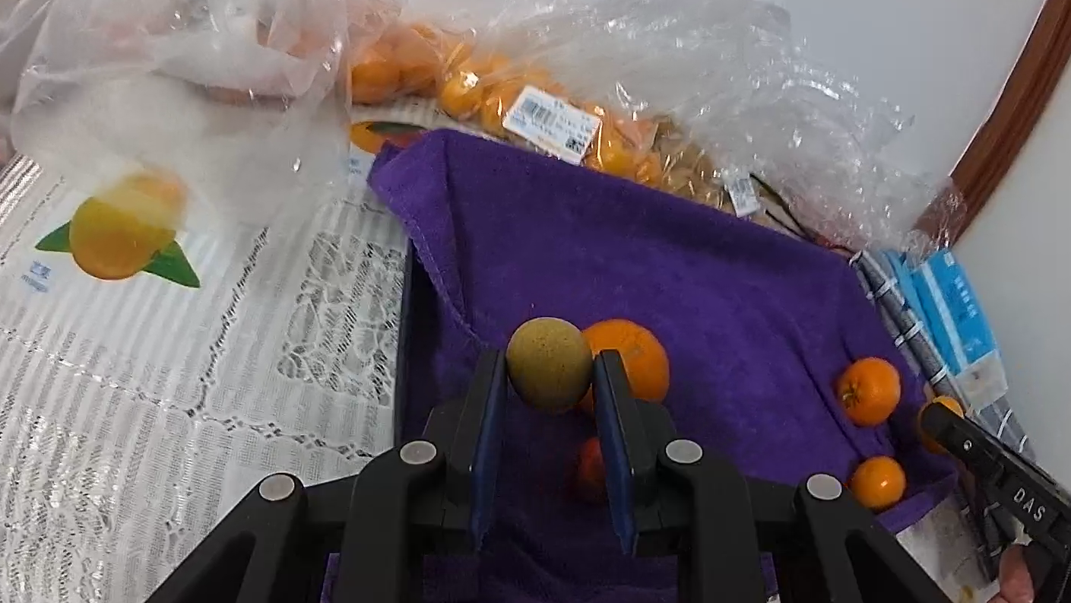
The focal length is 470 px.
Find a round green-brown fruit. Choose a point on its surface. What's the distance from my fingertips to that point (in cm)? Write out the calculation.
Where the fingertips would meet: at (548, 364), depth ~ 13.1 cm
Round green-brown fruit: at (548, 363), depth ~ 10.9 cm
Forward = object depth - fingertip depth = 10.9 - 13.1 = -2.2 cm
Right of the fingertips ~ 0.0 cm
Down from the fingertips ~ -0.6 cm
Total distance = sqrt(forward**2 + right**2 + down**2) = sqrt((-2.2)**2 + 0.0**2 + (-0.6)**2) = 2.3 cm
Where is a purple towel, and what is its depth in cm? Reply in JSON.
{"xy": [632, 241], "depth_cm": 26.6}
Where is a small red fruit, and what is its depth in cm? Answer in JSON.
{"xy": [590, 469], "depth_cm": 13.9}
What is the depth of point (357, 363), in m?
0.155
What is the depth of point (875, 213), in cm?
47.0
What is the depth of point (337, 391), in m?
0.144
